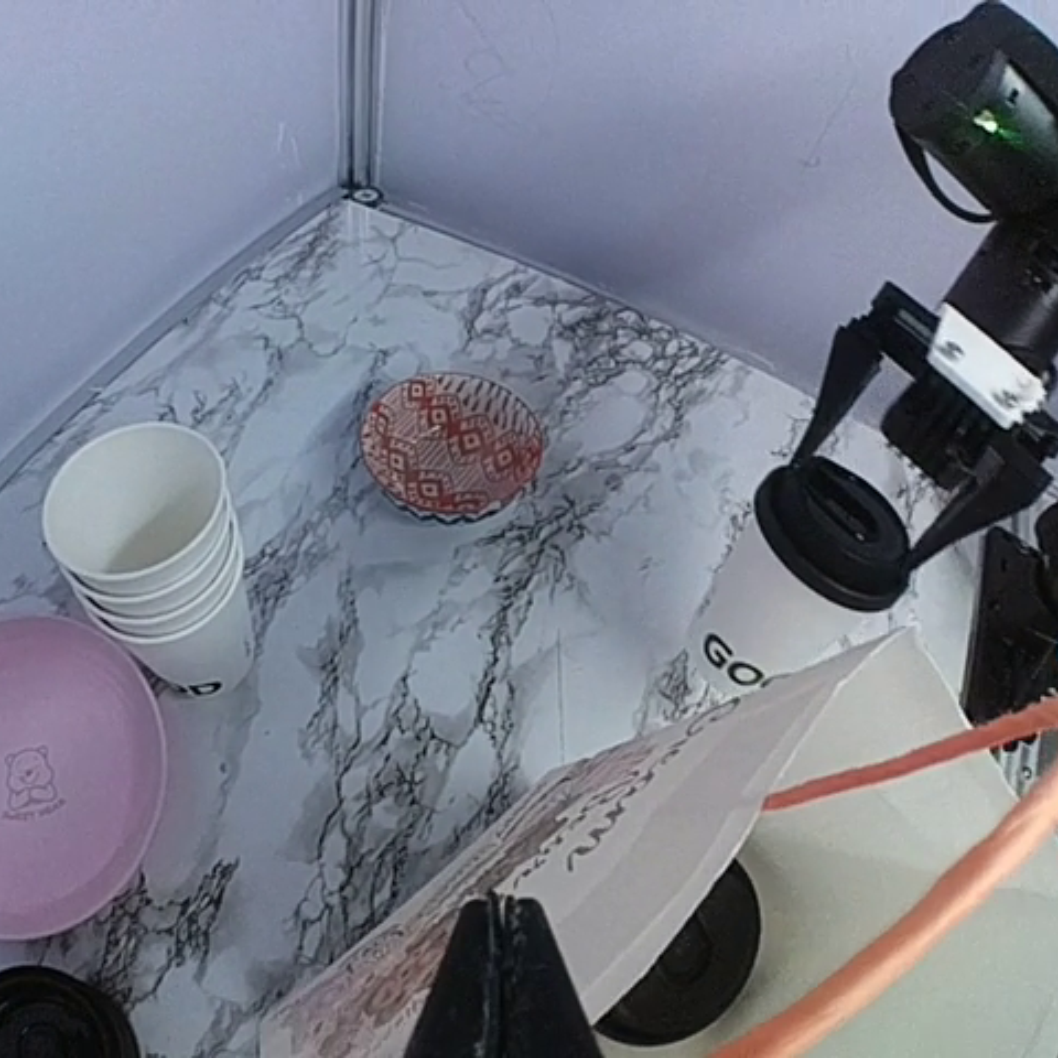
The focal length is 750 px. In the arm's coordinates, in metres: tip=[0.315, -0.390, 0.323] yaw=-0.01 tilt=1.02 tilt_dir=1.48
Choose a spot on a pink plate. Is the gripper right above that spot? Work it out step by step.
Pink plate: at (25, 748)
Where the gripper would land: (434, 967)
Offset right in the picture ≈ -0.254 m
Offset up in the picture ≈ 0.101 m
Picture right, in the arm's axes = (cos(yaw), sin(yaw)) = (cos(-0.01), sin(-0.01)) = (1.000, -0.010)
Picture up, in the arm's axes = (-sin(yaw), cos(yaw)) = (0.010, 1.000)
Move = offset right × picture right + offset up × picture up = -0.254 × (1.000, -0.010) + 0.101 × (0.010, 1.000) = (-0.253, 0.104) m
Target = tip + move = (0.315, -0.390) + (-0.253, 0.104) = (0.062, -0.286) m
Distance to move = √((-0.253)² + 0.104²) = 0.274 m
Lined up (within 0.02 m)? 0.274 ≥ 0.02, so no
